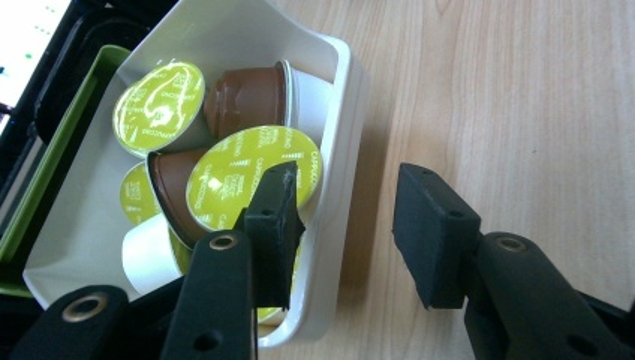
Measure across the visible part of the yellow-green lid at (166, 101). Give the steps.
Physical size ≈ 5.5 cm
Endpoints: (117, 138), (202, 76)
Size in the image = √((202 − 117)² + (138 − 76)²) = 105 px
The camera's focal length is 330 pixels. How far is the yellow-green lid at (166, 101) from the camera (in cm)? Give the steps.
Depth = focal length × physical size ÷ size in the image = 330 × 5.5 ÷ 105 = 17.3 cm
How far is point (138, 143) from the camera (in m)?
0.159
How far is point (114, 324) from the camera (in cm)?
5.3
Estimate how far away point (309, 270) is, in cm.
11.3
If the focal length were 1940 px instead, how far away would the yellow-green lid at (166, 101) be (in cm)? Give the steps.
Depth = focal length × physical size ÷ size in the image = 1940 × 5.5 ÷ 105 = 101.6 cm
